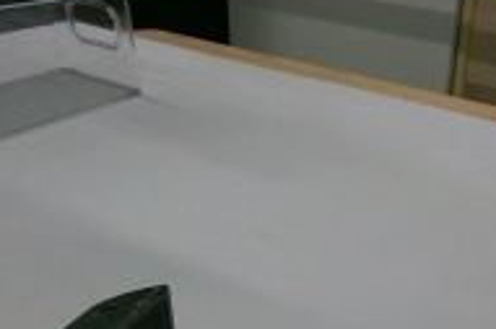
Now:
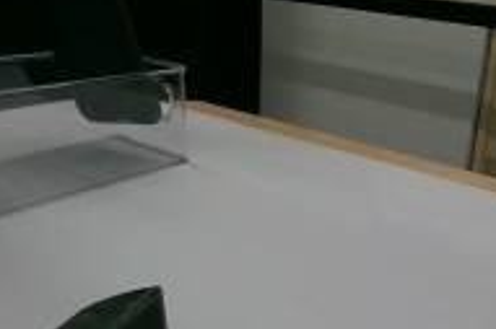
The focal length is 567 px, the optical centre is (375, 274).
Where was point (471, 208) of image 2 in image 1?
[443, 132]
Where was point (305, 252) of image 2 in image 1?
[267, 185]
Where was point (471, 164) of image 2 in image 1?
[451, 90]
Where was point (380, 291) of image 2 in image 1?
[346, 222]
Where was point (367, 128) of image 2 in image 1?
[343, 56]
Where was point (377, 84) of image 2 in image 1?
[352, 7]
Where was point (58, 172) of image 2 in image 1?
[0, 109]
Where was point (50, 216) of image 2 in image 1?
out of view
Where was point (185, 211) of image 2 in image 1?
[141, 146]
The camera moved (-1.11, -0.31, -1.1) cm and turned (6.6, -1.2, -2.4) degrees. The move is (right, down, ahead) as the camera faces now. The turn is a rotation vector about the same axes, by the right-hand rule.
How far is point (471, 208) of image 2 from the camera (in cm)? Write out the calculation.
In image 1: (443, 132)
Lens distortion: small
Corrected for the turn = (443, 132) rotated by (-6.6, 1.2, 2.4) degrees = (458, 203)
Shift in x = 458 - 471 = -13 px
Pixels from centre = 458 - 375 = 83 px
Depth = (focal length × move right - pixels from centre × move ahead) / shift = (567 × (-1.11) - 83 × (-1.1)) / (-13) = (-629.37 - (-91.3)) / (-13) = -538.07 / (-13) = 41.4 cm
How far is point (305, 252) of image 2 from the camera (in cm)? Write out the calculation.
In image 1: (267, 185)
Lens distortion: small
Corrected for the turn = (267, 185) rotated by (-6.6, 1.2, 2.4) degrees = (283, 247)
Shift in x = 283 - 305 = -22 px
Pixels from centre = 283 - 375 = -92 px
Depth = (focal length × move right - pixels from centre × move ahead) / shift = (567 × (-1.11) - (-92) × (-1.1)) / (-22) = (-629.37 - 101.2) / (-22) = -730.57 / (-22) = 33.2 cm
